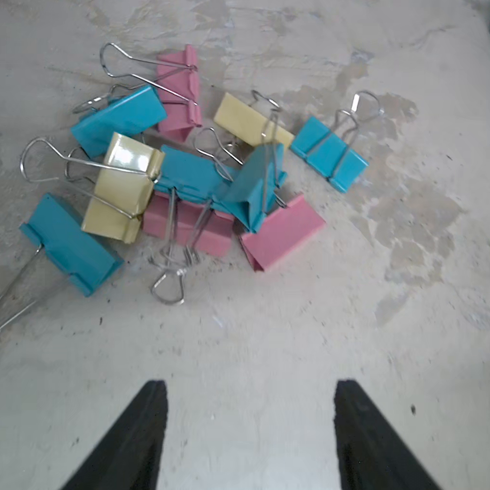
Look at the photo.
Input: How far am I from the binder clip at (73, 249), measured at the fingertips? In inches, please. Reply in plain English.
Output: Looks like 5.1 inches.
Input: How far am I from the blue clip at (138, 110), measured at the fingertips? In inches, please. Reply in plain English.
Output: Looks like 6.3 inches.
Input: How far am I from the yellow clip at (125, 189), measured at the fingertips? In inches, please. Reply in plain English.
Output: Looks like 5.0 inches.
